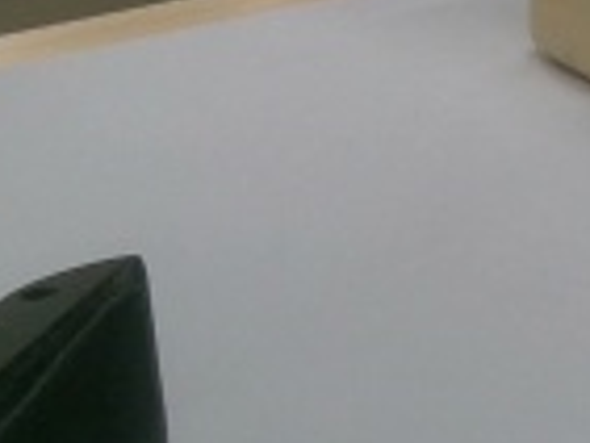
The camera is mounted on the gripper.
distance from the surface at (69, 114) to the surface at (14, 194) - 6.6 centimetres
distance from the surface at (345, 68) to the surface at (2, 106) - 15.1 centimetres
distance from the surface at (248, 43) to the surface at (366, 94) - 8.4 centimetres
